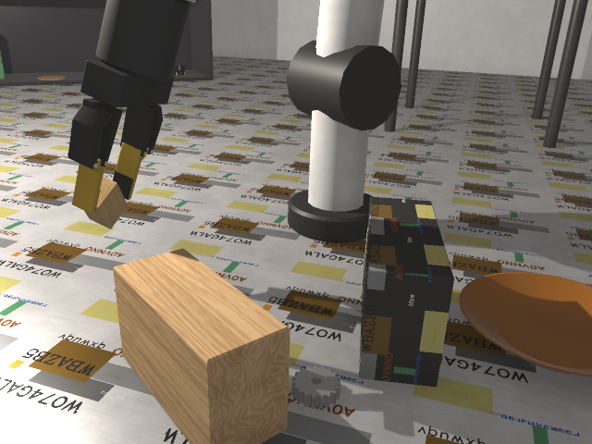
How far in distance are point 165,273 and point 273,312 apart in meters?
0.15

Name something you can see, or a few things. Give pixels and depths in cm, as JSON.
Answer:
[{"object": "block", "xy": [203, 350], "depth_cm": 32.5}]

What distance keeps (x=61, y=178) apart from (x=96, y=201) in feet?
1.47

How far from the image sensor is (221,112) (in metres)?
1.52

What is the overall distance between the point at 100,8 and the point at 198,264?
204.8 cm

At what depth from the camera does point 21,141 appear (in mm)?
1142

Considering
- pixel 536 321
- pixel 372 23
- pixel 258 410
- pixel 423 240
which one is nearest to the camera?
pixel 258 410

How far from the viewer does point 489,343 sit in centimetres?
49.4

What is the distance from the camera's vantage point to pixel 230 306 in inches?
14.66

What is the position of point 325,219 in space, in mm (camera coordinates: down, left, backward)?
(-3, -38, -685)

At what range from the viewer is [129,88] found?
47.2cm

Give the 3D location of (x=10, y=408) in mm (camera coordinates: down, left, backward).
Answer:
(141, 216, -397)

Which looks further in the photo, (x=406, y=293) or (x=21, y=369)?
(x=21, y=369)

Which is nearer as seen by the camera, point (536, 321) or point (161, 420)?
point (161, 420)

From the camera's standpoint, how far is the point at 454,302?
0.56m

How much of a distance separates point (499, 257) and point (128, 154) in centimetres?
46.7

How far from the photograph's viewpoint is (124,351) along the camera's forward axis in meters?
0.45

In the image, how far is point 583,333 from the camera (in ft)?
1.67
